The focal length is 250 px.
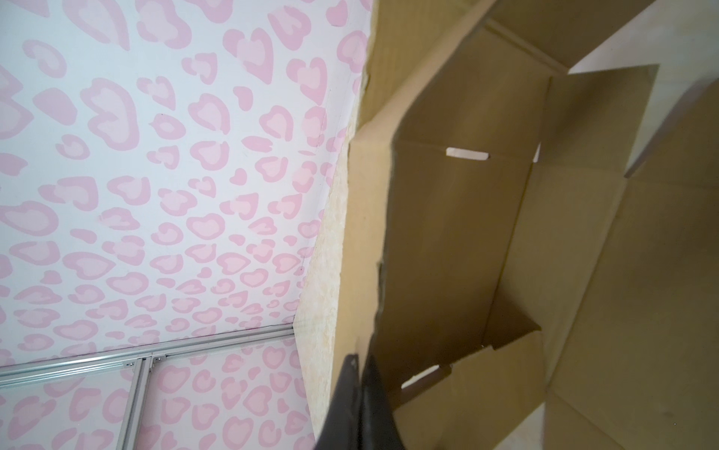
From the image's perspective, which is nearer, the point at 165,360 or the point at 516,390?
the point at 516,390

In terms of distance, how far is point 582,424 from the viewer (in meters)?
0.16

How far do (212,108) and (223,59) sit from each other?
0.08m

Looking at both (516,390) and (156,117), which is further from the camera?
(156,117)

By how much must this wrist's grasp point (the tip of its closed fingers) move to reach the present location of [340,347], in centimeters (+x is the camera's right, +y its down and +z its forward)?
(-0.8, -0.4, 0.9)

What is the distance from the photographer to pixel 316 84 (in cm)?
46.1

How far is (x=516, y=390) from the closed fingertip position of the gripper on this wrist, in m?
0.14

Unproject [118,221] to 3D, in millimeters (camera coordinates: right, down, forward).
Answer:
(-459, -7, 483)

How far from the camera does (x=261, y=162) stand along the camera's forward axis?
1.674ft

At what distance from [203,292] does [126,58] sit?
493 mm

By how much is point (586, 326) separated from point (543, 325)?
0.083 ft

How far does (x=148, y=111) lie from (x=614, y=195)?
1.868 ft

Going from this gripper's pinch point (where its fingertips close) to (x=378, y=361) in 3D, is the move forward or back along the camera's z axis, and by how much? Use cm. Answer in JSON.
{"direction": "forward", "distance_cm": 5.4}

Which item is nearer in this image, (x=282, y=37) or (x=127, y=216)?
(x=282, y=37)

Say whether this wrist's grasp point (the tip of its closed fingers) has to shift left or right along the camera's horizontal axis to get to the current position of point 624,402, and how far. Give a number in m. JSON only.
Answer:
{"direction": "right", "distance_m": 0.157}

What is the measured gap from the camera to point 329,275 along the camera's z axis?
0.56 meters

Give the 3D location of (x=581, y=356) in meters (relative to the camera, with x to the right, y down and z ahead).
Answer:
(0.150, 0.081, 0.167)

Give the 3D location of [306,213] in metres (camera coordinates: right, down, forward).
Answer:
(-0.125, -0.027, 0.622)

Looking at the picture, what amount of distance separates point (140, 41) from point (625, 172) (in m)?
0.55

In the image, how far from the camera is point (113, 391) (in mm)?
621

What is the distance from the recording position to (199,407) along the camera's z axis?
2.152 ft

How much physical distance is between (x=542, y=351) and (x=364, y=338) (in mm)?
175

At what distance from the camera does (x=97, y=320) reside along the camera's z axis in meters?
0.59

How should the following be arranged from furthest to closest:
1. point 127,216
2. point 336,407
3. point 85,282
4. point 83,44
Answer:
point 85,282 > point 127,216 > point 83,44 > point 336,407

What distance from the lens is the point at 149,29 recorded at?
13.75 inches

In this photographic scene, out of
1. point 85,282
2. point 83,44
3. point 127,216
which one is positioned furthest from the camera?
point 85,282

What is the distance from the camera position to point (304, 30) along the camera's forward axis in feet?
1.34
